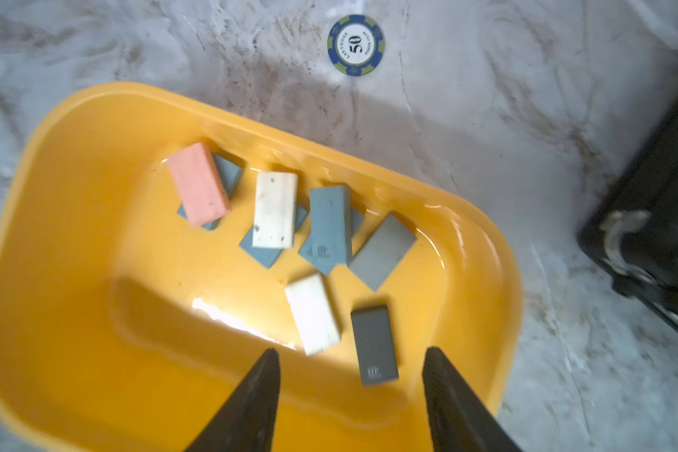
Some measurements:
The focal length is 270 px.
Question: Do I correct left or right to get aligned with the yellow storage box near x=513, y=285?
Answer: Hmm, right.

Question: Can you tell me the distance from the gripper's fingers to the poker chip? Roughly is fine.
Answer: Close to 18 cm.

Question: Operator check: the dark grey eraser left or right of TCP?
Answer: That's right.

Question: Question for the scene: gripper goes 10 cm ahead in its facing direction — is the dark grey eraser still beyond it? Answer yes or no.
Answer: no

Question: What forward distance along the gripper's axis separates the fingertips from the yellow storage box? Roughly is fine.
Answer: Roughly 4 cm ahead of the tips.

